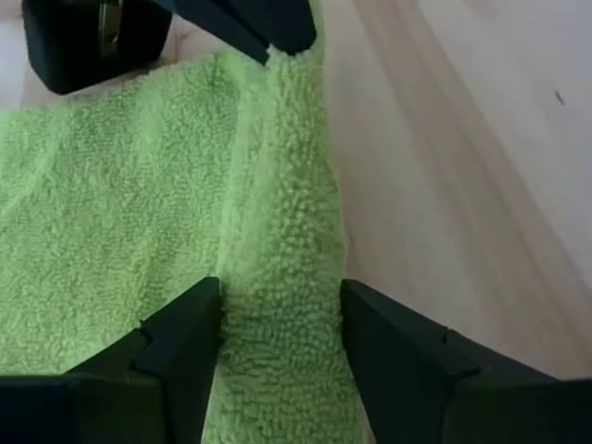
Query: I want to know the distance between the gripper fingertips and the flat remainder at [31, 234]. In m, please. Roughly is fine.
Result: ~0.12 metres
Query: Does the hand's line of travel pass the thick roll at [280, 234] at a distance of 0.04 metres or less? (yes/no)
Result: Yes
